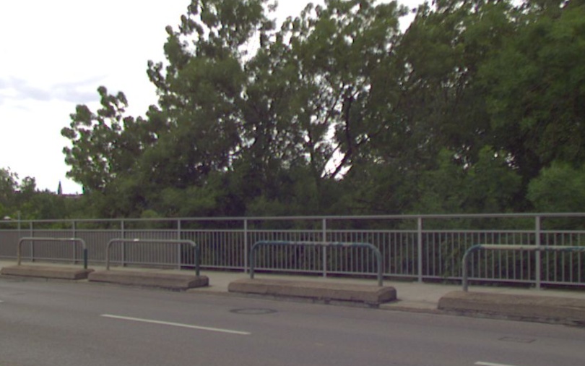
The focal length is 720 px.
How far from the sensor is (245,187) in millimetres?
20101

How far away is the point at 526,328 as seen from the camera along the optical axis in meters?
9.52

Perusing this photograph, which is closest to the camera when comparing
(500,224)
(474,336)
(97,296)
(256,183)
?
(474,336)

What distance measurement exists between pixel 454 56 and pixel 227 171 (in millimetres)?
7595

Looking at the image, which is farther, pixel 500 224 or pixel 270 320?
pixel 500 224

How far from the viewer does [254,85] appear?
62.8 feet

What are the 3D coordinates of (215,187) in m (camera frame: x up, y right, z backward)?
(-0.12, -2.16, -19.97)

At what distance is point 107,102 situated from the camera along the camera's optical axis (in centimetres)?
2242

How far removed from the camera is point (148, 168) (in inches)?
838

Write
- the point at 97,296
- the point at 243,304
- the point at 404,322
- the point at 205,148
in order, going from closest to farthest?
the point at 404,322, the point at 243,304, the point at 97,296, the point at 205,148

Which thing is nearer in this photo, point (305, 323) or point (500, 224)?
point (305, 323)

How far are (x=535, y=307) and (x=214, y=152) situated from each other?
37.4 ft

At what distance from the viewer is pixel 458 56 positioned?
69.8 ft

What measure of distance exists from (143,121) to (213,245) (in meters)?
7.47

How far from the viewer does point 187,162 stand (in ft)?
72.2

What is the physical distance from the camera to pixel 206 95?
18318mm

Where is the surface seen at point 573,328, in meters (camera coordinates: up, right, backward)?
(-1.83, 3.61, -9.57)

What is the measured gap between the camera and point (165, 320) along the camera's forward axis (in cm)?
1045

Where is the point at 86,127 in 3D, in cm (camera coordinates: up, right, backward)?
(170, -655, -2244)

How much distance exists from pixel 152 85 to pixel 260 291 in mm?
14708

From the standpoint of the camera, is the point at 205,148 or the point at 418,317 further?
the point at 205,148

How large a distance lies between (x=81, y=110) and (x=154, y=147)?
8.88 feet

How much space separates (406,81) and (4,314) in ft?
61.5
